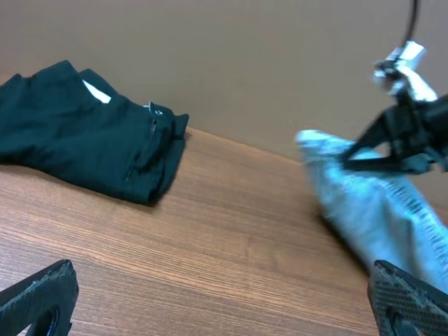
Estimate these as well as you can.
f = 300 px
Suppose the left side of the image were blacked out. Would the part of the jeans at <393, 224> be hidden?
A: no B: yes
A
Is the black garment at <66, 131> lost if only the right half of the frame is kept?
A: yes B: no
A
